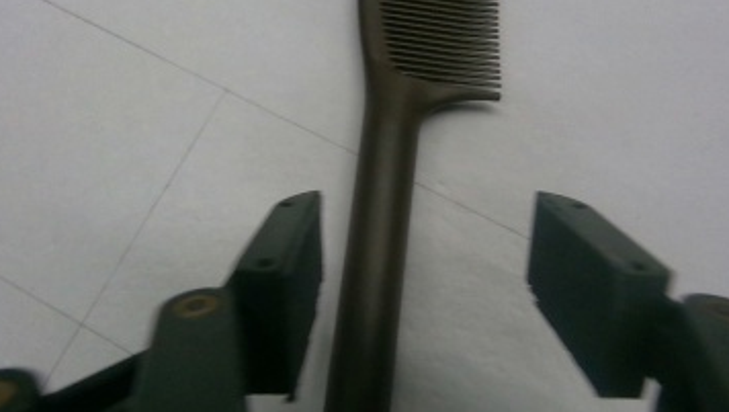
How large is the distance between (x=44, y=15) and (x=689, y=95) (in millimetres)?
236

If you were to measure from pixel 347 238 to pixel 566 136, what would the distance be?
8.3 centimetres

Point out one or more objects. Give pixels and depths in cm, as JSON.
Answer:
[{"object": "dark brown comb", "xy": [383, 193], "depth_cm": 13.6}]

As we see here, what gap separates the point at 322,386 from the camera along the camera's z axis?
14.2cm

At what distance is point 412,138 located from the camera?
0.14 meters

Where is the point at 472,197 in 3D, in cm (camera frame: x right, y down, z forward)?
(3.6, -0.3, 14.8)

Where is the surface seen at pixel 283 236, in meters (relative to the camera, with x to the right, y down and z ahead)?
(-0.014, 0.005, 0.080)

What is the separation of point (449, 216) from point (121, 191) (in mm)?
113

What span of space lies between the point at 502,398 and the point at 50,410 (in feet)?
0.39

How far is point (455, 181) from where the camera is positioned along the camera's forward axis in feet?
0.49

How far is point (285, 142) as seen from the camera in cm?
15.6

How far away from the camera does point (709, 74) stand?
0.15 meters

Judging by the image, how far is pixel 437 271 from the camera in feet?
0.47

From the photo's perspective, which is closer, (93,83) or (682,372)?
(682,372)

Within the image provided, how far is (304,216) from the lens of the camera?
8.8 centimetres

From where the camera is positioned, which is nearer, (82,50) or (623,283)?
(623,283)

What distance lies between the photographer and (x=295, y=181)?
0.15m
